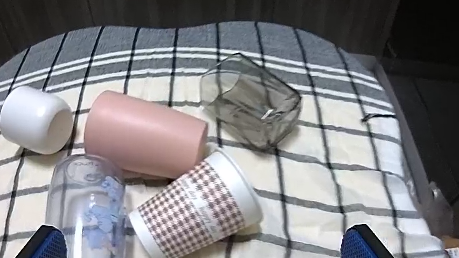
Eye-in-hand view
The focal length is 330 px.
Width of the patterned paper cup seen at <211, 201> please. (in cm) The estimated width of the patterned paper cup seen at <211, 201> is 5.8 centimetres.
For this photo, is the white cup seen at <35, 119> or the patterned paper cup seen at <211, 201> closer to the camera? For the white cup seen at <35, 119> versus the patterned paper cup seen at <211, 201>, closer to the camera is the patterned paper cup.
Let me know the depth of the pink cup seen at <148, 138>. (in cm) The range from the camera to the pink cup seen at <148, 138> is 28.7 centimetres.
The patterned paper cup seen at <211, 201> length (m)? A ruler laid along the patterned paper cup seen at <211, 201> would read about 0.093 metres.
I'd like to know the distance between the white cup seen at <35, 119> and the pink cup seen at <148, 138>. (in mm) The distance from the white cup seen at <35, 119> to the pink cup seen at <148, 138> is 128 millimetres.
